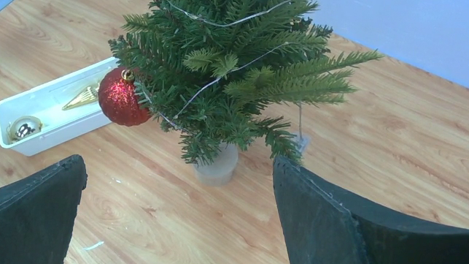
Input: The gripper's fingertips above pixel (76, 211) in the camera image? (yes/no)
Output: Yes
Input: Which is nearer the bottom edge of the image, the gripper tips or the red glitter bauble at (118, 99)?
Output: The gripper tips
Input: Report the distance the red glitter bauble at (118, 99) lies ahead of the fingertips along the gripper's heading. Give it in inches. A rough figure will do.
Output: 4 inches
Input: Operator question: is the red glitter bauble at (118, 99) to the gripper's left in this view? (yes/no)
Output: Yes
